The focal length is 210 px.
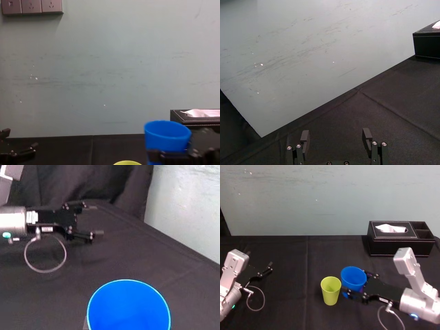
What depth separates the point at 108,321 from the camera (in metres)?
0.184

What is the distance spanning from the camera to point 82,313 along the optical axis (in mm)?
367

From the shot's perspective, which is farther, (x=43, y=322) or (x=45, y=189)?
(x=45, y=189)

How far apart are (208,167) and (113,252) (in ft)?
1.700

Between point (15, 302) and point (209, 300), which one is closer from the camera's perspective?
point (15, 302)

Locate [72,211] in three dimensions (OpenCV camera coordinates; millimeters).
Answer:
(-79, -76, 434)

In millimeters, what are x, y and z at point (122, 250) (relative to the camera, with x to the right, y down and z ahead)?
(35, 9, 561)

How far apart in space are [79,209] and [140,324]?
325 millimetres

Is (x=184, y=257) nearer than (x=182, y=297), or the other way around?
(x=182, y=297)

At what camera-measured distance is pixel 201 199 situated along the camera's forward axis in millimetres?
819

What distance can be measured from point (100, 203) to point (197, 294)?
1.922ft

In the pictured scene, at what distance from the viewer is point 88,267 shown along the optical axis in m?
0.485

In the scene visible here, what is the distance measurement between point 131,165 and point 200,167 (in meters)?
0.280

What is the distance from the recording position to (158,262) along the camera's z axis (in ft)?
1.701

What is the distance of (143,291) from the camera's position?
171 millimetres

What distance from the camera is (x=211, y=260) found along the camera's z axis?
53.3cm

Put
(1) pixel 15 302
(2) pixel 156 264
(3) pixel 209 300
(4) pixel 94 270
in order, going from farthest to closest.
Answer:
(2) pixel 156 264
(4) pixel 94 270
(3) pixel 209 300
(1) pixel 15 302

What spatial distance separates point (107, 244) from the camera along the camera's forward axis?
0.586m

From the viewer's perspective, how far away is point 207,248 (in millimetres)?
842

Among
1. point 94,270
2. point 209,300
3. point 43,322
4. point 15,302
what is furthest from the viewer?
point 94,270

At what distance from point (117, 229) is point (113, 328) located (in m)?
0.499

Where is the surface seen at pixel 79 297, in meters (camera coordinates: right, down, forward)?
(-0.060, 0.098, 0.400)

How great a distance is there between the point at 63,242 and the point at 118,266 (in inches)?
7.24
